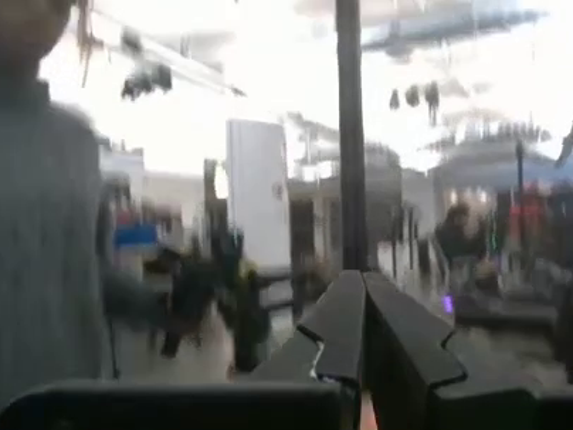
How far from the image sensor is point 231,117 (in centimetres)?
481.0

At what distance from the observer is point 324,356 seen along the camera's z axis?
6.5 centimetres

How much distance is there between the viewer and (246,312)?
0.932 m

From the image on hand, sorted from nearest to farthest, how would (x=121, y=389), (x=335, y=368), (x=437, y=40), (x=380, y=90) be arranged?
(x=121, y=389) < (x=335, y=368) < (x=437, y=40) < (x=380, y=90)

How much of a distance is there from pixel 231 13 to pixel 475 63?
2.173 metres

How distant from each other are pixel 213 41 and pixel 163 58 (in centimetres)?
73.5

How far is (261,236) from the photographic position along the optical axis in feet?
15.960

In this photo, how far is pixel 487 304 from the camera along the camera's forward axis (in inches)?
47.88

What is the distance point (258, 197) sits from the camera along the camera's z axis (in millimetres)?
4900

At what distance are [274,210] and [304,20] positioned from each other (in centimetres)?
194.6

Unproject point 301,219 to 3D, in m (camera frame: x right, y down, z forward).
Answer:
(0.170, 0.046, 5.034)

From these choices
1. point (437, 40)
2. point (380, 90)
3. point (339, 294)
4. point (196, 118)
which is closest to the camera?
point (339, 294)

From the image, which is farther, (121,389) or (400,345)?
(400,345)

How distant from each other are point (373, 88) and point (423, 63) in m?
0.513

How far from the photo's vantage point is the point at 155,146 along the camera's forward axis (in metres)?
4.869

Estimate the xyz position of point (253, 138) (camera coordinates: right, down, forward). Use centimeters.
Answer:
(-34.5, -80.9, 490.2)

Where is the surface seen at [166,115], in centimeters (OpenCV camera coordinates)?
(-123.6, -103.2, 486.3)

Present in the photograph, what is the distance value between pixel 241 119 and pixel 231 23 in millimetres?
1084

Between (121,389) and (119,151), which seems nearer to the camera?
(121,389)

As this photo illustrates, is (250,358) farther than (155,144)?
No

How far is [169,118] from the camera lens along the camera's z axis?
486.1 cm

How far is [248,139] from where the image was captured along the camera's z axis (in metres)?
4.887

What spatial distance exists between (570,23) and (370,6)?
1.536m
